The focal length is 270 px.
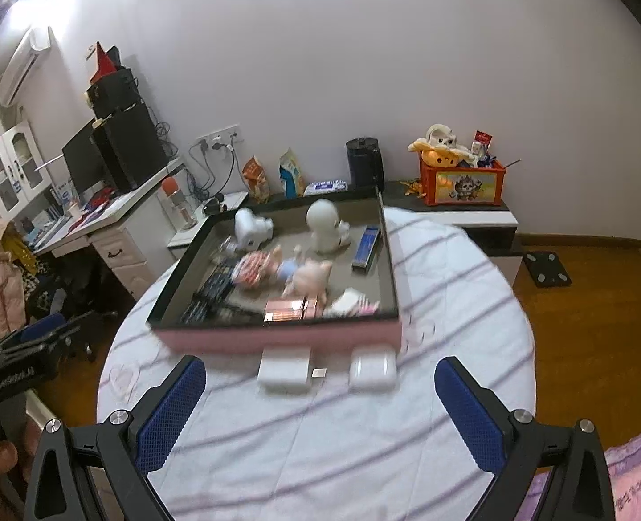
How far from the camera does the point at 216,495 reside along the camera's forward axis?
160mm

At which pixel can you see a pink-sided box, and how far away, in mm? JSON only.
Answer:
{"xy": [279, 339], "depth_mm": 251}

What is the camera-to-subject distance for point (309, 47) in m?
0.85

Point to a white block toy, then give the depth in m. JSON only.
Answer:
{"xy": [353, 303], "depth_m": 0.267}

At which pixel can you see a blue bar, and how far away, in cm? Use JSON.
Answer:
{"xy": [366, 243], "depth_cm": 35.3}

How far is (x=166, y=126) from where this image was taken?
112.8 centimetres

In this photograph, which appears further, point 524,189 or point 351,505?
point 524,189

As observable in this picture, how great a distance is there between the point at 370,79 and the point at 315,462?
1175 mm

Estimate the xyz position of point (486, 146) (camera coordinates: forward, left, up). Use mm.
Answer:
(931, -690, 491)

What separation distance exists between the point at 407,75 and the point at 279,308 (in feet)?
3.52

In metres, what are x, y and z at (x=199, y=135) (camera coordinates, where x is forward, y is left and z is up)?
(1.157, 0.586, 0.623)

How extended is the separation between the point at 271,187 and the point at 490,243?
3.314 ft

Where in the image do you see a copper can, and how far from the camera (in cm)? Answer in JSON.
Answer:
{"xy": [290, 310], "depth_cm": 25.4}

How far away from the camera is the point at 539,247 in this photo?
3.961ft

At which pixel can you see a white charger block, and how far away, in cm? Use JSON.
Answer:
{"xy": [286, 370], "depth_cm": 23.8}

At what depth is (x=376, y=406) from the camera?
0.689ft

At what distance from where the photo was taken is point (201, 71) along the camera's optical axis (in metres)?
0.94

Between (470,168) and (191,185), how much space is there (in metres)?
1.29

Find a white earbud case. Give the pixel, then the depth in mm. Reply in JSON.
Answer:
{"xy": [373, 368], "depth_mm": 225}

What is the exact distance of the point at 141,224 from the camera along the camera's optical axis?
978mm

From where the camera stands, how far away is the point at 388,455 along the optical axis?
173mm

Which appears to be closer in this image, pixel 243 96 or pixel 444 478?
pixel 444 478

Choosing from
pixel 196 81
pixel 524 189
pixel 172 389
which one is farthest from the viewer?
pixel 524 189
